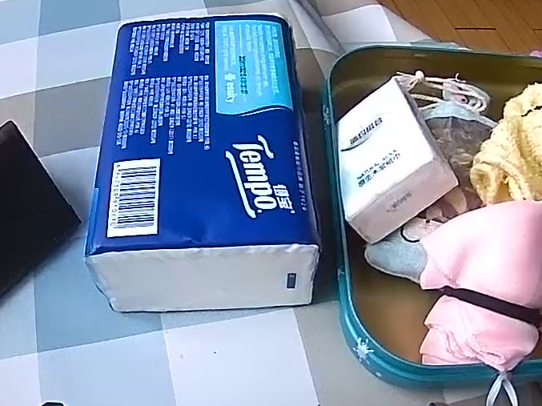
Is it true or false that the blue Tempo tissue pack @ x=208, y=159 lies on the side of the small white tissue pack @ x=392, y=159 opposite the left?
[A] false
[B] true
[A] false
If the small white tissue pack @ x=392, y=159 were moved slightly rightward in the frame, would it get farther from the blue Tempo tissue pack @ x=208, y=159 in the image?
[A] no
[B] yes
[B] yes
